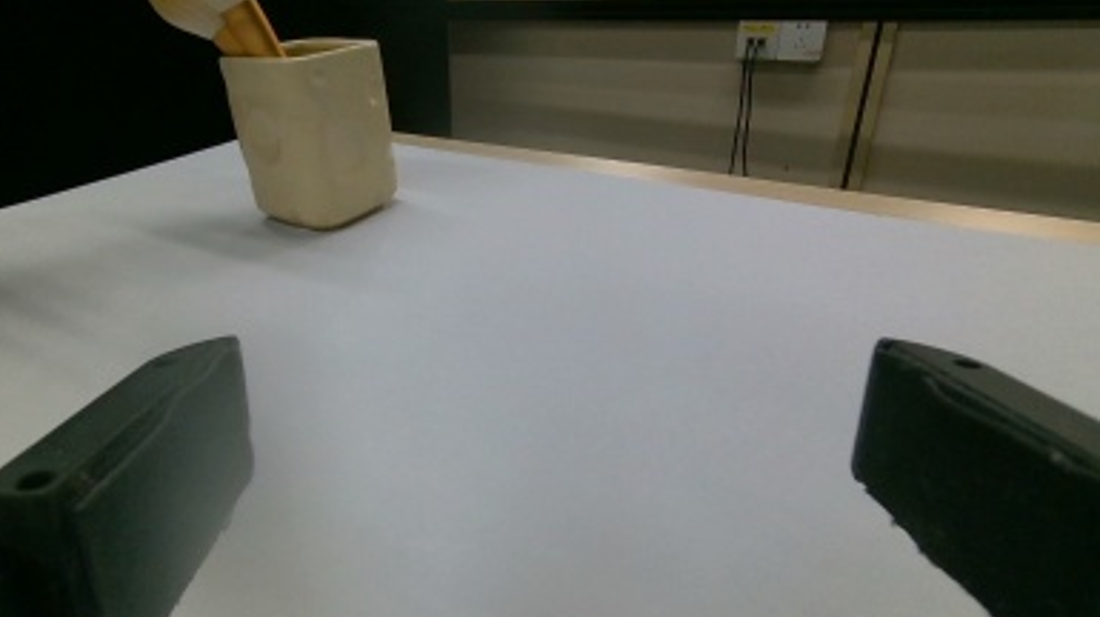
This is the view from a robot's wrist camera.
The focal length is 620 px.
Considering only horizontal position, should the cup be moved right or left to be centred in the frame? Right
Does the cup measure over 0.14 meters across? No
What 3D move in camera directions (left/right, up/down, forward/back) takes the cup located at (307, 95) to the position of the makeup brush located at (207, 4)? Left by 0.057 meters, then up by 0.052 meters, then back by 0.006 meters
